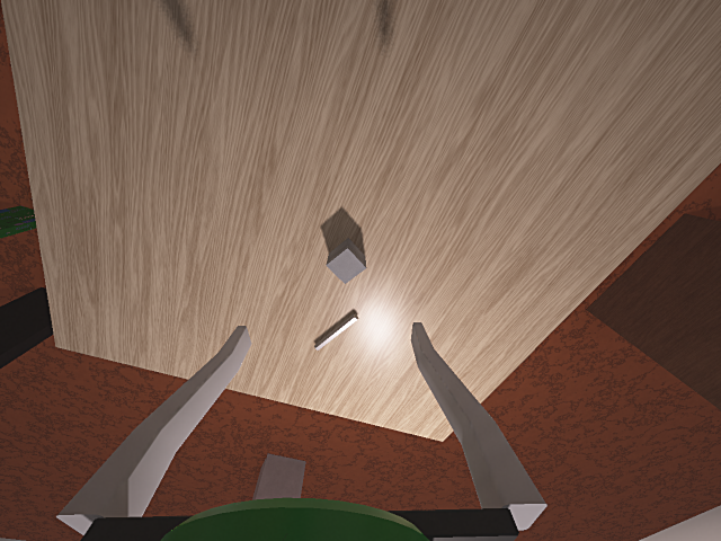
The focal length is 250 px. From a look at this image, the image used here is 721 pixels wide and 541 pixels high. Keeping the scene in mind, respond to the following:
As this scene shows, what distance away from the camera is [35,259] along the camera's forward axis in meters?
1.161

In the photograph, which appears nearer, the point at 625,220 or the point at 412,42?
the point at 412,42

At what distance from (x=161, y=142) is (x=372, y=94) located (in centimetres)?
18.0

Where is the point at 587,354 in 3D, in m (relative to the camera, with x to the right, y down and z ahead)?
(1.347, 0.498, 1.506)

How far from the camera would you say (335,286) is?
0.927ft

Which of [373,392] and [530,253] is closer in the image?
[530,253]

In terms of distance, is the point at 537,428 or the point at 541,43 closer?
the point at 541,43

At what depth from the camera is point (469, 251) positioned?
266mm

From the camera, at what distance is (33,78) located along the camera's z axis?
0.192 metres

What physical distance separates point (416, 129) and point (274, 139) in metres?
0.120

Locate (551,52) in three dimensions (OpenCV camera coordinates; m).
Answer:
(0.143, -0.164, 0.191)

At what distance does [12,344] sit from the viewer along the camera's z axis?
0.990 metres

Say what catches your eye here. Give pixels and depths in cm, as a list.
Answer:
- cube (346, 260): 23.8 cm

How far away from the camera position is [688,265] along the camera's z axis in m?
1.042

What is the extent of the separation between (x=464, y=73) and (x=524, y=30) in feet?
0.152

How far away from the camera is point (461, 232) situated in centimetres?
25.6

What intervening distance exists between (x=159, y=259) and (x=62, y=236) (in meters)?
0.089

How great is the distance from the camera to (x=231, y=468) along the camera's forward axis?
202.3cm
